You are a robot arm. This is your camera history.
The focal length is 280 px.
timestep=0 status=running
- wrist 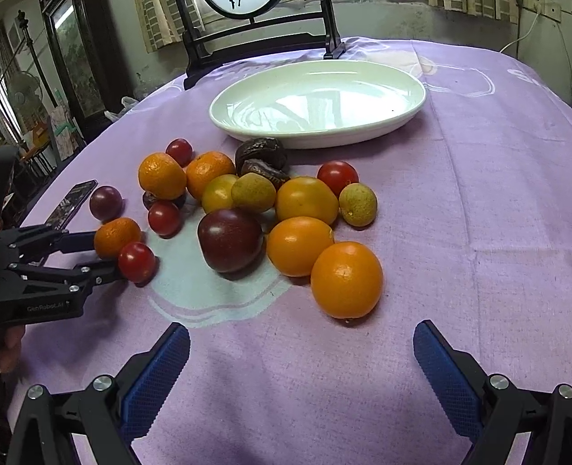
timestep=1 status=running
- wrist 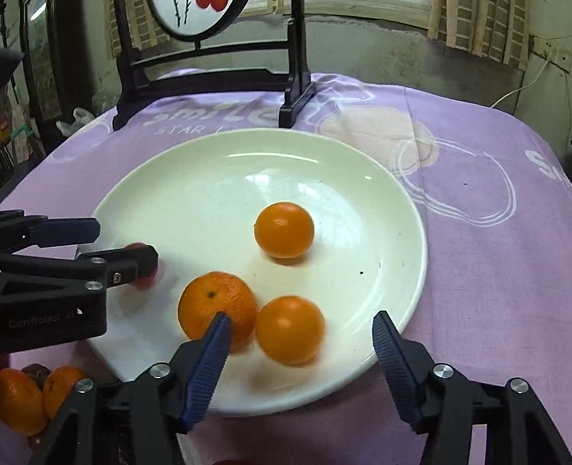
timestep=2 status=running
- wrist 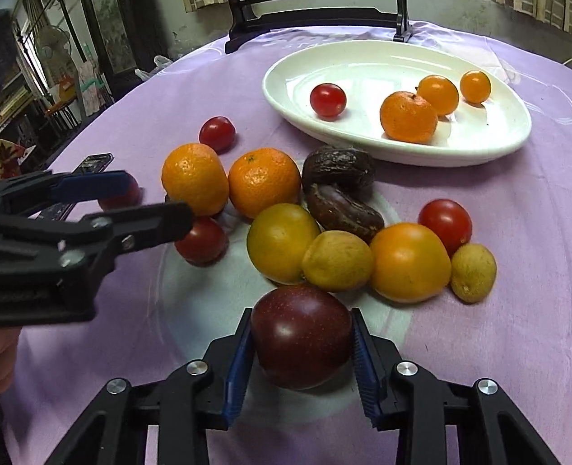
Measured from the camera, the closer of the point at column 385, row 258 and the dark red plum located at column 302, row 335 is the dark red plum located at column 302, row 335.
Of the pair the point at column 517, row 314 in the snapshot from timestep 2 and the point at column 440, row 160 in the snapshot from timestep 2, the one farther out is the point at column 440, row 160 in the snapshot from timestep 2.
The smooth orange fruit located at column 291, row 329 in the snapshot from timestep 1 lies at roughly 0.126 m from the camera.
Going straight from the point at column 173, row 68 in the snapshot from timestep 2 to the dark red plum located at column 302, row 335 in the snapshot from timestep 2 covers 0.572 m.
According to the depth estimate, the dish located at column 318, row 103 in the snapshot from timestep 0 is 0.320 m from the camera.
